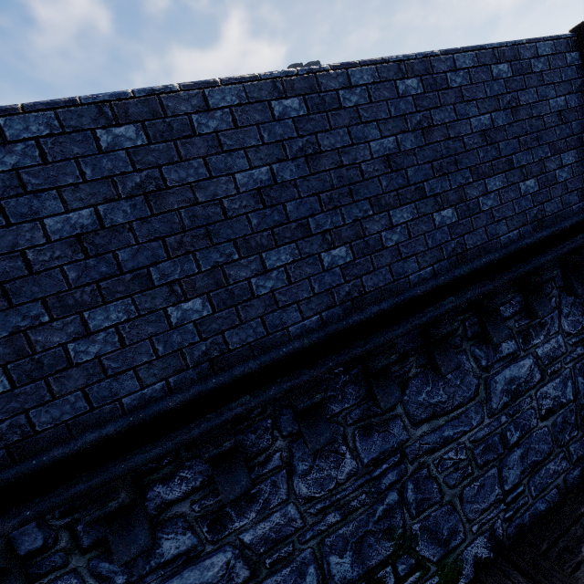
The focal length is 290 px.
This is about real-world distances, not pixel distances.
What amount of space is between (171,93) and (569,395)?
7125 millimetres

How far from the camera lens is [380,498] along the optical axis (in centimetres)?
374

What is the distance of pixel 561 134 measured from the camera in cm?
408

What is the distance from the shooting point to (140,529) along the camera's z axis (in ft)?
8.88

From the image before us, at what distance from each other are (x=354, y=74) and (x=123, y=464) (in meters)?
4.26

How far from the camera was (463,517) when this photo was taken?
4191mm

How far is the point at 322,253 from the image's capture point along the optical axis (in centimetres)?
292

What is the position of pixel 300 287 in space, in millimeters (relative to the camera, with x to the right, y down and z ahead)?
(84, -40, 2842)

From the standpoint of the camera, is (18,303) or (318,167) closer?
(18,303)

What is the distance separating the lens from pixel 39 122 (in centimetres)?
217

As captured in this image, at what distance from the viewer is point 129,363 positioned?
2369mm

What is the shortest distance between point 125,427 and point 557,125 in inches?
247

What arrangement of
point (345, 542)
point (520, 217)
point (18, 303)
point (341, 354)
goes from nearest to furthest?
point (18, 303) < point (341, 354) < point (345, 542) < point (520, 217)

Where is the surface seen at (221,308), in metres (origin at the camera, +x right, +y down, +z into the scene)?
(-0.63, 0.15, 2.60)

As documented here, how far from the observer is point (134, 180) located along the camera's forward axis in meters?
2.38

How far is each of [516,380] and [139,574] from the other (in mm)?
5439

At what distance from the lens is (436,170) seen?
338 cm

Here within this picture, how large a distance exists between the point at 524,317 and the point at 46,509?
614 centimetres

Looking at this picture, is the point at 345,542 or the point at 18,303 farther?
the point at 345,542

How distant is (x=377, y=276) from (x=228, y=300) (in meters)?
1.58

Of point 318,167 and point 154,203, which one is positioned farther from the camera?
point 318,167

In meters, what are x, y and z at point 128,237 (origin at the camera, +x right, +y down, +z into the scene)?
(-1.32, -0.44, 2.36)

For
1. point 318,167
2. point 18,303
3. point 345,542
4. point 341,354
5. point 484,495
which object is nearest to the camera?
point 18,303
